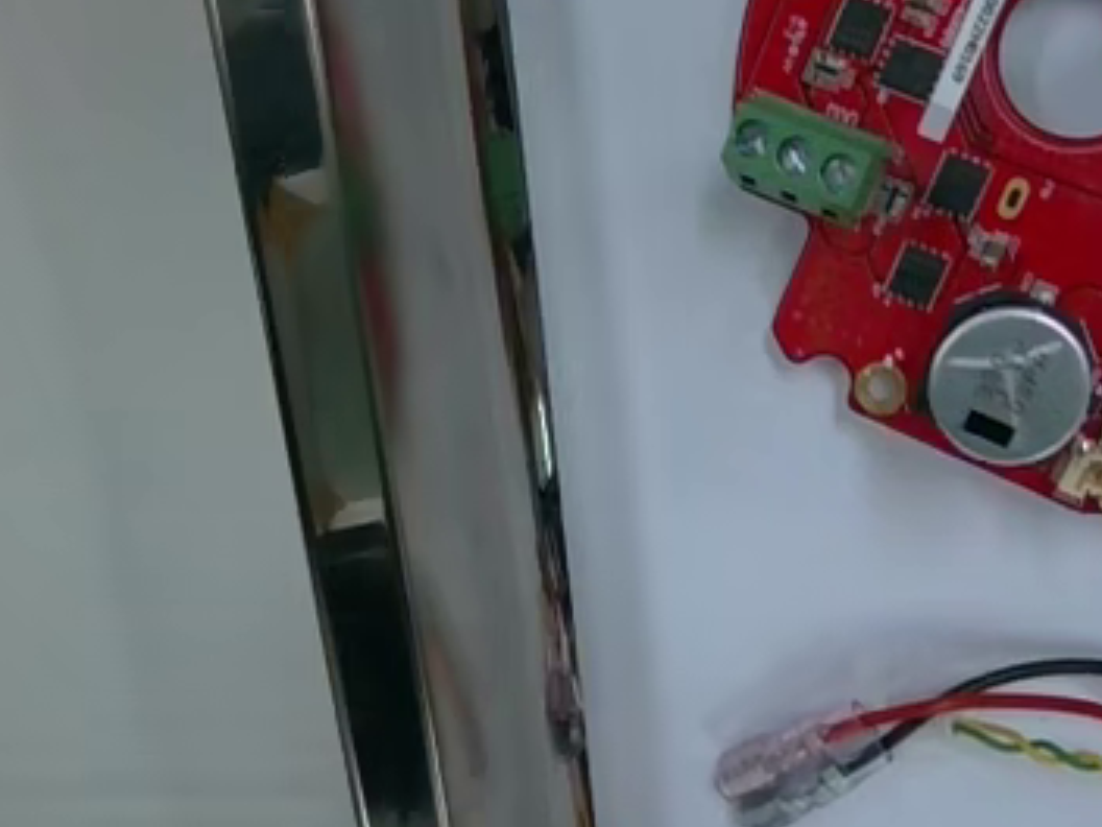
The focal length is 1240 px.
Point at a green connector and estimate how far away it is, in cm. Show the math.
Location: (777, 151)
Opposite edges: (731, 131), (873, 188)
Size in the image = √((873 − 731)² + (188 − 131)²) = 153 px
Physical size ≈ 1.6 cm
Distance from the camera = focal length × physical size / size in the image = 1240 × 1.6 / 153 = 13.0 cm
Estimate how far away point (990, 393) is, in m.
0.12
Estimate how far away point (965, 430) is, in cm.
12.7
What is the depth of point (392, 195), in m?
0.13
